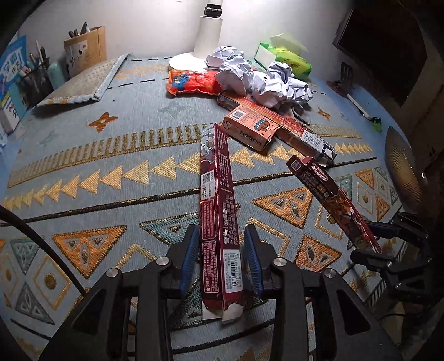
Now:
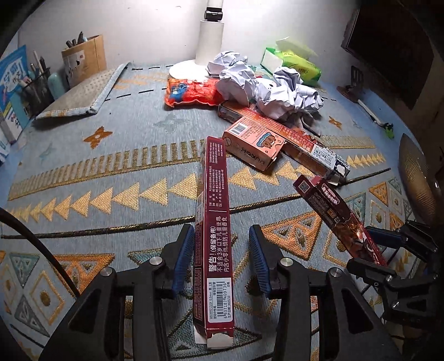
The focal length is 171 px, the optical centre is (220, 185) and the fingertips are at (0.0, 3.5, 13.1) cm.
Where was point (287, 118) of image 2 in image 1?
[280, 108]
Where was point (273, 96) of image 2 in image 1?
[267, 87]
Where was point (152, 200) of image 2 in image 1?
[161, 175]
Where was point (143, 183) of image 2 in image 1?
[152, 161]
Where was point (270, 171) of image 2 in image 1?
[265, 152]
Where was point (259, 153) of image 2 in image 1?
[256, 135]
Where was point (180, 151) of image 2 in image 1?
[184, 133]
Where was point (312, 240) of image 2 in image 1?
[305, 211]
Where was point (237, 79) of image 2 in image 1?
[236, 72]
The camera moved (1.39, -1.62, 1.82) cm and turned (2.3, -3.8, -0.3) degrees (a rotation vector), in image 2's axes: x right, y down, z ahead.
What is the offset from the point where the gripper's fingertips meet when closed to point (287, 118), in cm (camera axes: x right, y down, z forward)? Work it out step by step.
In image 1: (280, 108)
Lens distortion: too large to triangulate
Depth ≈ 20.1 cm
Right of the camera ≈ 8.9 cm
Down from the camera ≈ -8.7 cm
From the fingertips = (right, down, depth) - fingertips = (8.9, -8.7, 20.1) - (0.0, 3.5, 13.1) = (8.9, -12.2, 7.0) cm
Between the fingers? no
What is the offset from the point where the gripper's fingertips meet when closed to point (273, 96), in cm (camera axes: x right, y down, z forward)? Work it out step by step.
In image 1: (267, 87)
Lens distortion: too large to triangulate
Depth ≈ 17.3 cm
Right of the camera ≈ 6.2 cm
Down from the camera ≈ -10.3 cm
From the fingertips = (right, down, depth) - fingertips = (6.2, -10.3, 17.3) - (0.0, 3.5, 13.1) = (6.2, -13.8, 4.2) cm
Between the fingers? no
